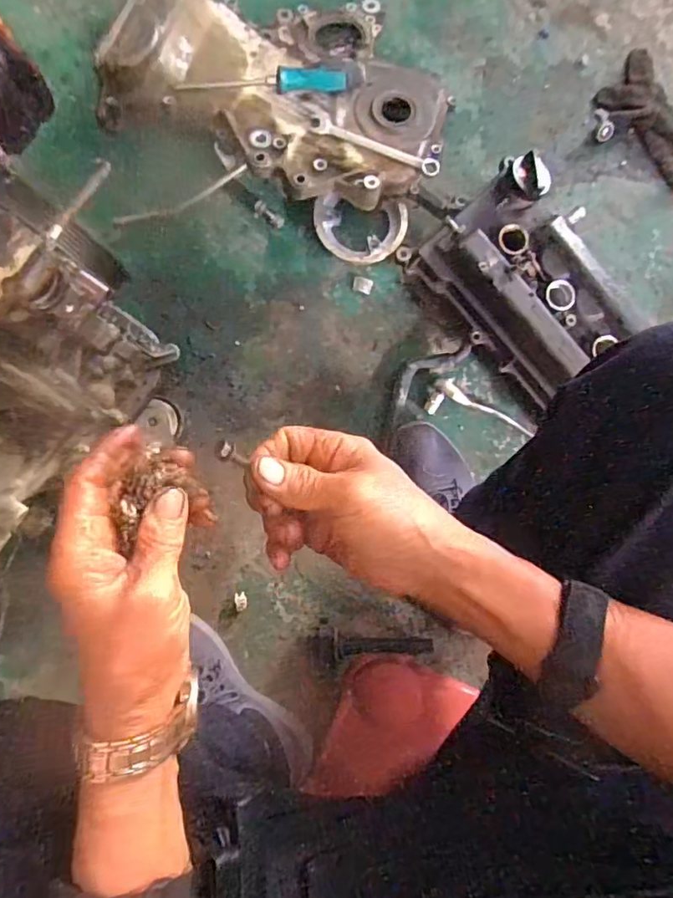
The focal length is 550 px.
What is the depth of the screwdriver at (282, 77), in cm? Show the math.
Edges: (174, 86), (359, 82)
Real span across the view ≈ 21.8 cm
Apparent span = √((359 - 174)² + (86 - 82)²) = 185 px
Distance = focal length · real span / apparent span = 550 · 21.8 / 185 = 64.8 cm
